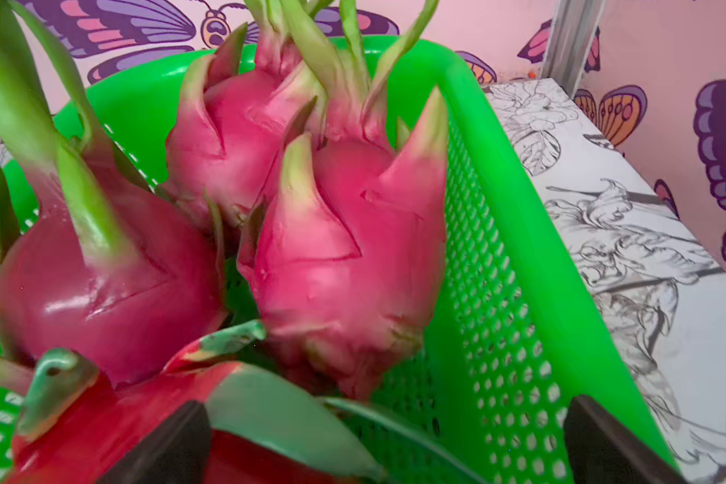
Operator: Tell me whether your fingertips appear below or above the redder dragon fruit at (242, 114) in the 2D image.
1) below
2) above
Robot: 1)
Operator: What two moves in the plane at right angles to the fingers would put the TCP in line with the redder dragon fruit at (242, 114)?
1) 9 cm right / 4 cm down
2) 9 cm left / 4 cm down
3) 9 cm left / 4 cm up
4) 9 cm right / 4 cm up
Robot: 3)
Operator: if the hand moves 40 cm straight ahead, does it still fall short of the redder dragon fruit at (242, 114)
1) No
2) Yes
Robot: 1)
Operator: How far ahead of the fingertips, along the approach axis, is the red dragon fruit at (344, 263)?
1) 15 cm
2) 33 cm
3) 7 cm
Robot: 3)
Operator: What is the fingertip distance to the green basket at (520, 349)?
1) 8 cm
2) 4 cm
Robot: 1)
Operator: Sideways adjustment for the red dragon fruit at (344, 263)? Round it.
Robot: 2 cm left.
